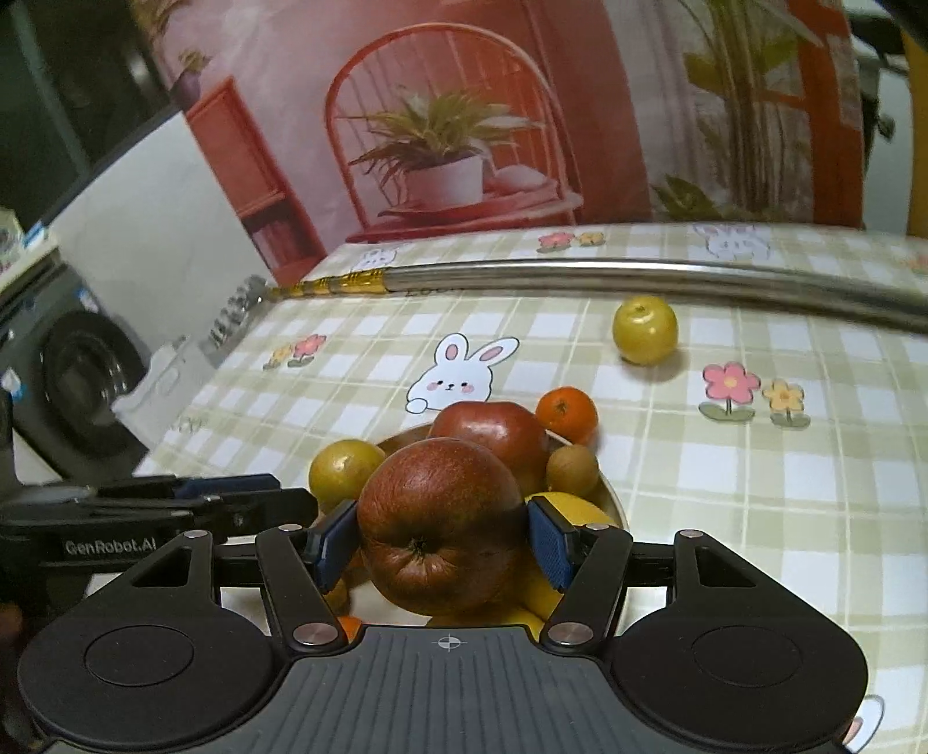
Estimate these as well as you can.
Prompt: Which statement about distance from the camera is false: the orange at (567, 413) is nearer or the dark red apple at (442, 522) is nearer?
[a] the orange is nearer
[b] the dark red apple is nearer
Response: [a] the orange is nearer

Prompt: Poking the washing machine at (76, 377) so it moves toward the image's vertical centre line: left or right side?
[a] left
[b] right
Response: [a] left

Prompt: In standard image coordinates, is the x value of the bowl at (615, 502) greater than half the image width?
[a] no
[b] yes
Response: [b] yes

